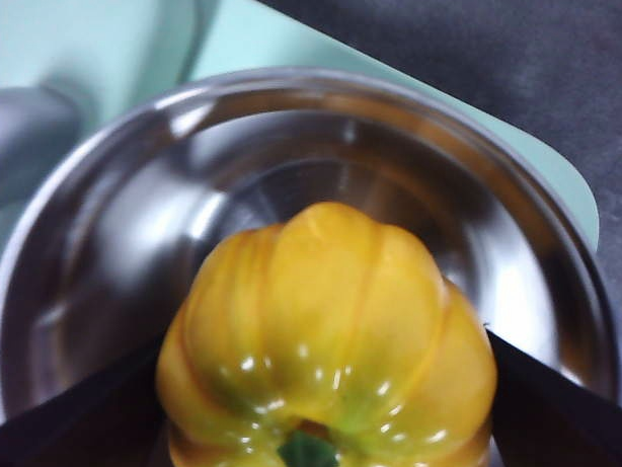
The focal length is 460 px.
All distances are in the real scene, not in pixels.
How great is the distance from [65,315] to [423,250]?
0.097m

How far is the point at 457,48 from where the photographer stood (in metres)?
0.224

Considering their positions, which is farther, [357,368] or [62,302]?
[62,302]

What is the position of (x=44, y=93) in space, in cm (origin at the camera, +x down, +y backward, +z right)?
(-4.4, -14.5, -8.3)

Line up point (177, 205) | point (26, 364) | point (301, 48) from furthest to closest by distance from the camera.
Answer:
point (301, 48)
point (177, 205)
point (26, 364)

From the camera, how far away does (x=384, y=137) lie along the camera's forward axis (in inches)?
5.09

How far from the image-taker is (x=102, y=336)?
13.5cm

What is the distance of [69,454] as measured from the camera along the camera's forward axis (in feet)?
0.259

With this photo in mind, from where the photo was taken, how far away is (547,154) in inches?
6.99

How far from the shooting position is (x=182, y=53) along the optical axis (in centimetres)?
16.5

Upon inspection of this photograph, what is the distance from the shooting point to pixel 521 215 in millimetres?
126

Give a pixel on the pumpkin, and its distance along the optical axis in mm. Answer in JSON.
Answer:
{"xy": [326, 341], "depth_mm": 77}

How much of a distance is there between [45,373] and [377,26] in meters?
0.203

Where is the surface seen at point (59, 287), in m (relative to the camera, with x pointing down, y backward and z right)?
(0.014, -0.124, -0.067)

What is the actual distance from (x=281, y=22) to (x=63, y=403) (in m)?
0.141

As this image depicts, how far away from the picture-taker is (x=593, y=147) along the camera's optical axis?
22.5 centimetres

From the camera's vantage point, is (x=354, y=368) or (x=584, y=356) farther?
(x=584, y=356)
